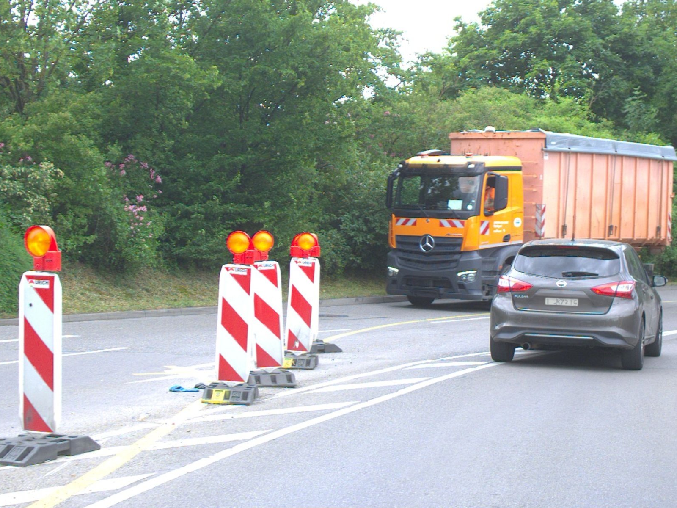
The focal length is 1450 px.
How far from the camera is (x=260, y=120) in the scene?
1212 inches

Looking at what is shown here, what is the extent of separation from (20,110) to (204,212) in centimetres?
435

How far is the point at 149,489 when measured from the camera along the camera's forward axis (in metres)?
8.13

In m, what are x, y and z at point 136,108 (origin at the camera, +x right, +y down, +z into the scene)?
(-3.84, -2.75, 27.52)

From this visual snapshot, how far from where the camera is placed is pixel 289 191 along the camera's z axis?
32.4m

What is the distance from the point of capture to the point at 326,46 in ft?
98.8

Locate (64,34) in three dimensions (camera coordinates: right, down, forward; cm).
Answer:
(-481, -383, 2538)

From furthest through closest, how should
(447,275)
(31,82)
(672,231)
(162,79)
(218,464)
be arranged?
(672,231) > (447,275) > (31,82) > (162,79) > (218,464)

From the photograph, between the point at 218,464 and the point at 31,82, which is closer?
the point at 218,464

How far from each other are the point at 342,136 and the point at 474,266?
4.44 metres

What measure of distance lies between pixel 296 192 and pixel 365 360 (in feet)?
52.5

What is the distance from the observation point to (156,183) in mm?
28800

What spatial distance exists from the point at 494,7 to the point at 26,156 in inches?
1183

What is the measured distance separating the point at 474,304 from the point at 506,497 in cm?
2319

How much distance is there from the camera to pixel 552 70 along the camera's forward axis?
163 ft

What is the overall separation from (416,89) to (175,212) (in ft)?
53.4

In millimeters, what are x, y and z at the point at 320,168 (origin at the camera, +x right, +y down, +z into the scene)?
(-437, -1998, 34261)

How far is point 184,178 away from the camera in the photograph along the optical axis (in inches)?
1201

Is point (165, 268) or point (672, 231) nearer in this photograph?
point (165, 268)

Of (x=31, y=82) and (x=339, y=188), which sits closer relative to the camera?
(x=31, y=82)

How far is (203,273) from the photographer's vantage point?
30416 millimetres

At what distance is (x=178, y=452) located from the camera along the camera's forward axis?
9.46 meters

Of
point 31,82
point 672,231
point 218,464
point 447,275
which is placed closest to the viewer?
point 218,464
